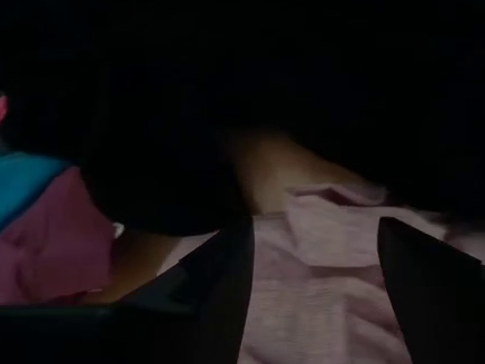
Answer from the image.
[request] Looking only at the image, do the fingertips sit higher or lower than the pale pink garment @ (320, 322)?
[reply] The fingertips are higher in the image.
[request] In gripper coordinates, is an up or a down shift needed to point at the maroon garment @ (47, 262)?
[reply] The gripper should go down.
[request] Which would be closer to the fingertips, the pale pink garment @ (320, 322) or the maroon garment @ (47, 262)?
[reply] The pale pink garment — that one's closer.
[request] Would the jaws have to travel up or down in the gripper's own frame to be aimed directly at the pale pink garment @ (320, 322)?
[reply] Move down.
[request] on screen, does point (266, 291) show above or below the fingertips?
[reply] In the photo, point (266, 291) is below the fingertips.
